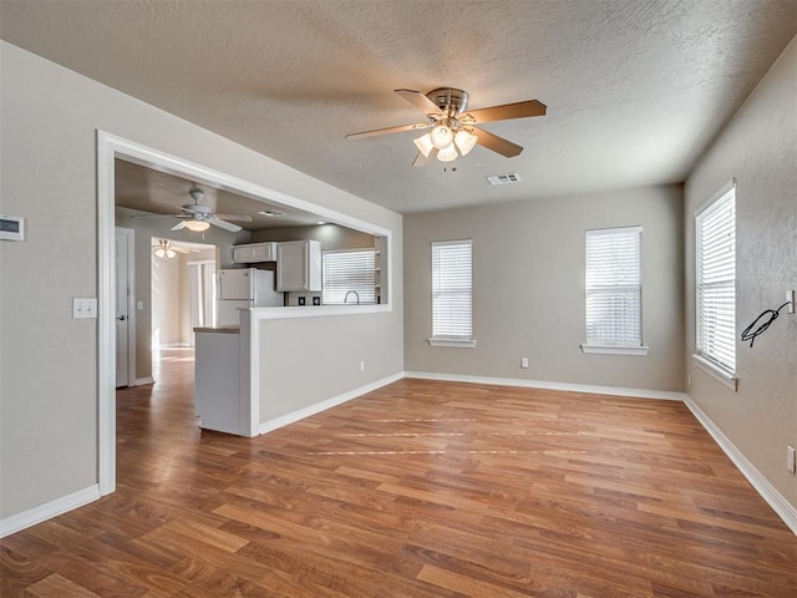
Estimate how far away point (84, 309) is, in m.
2.453
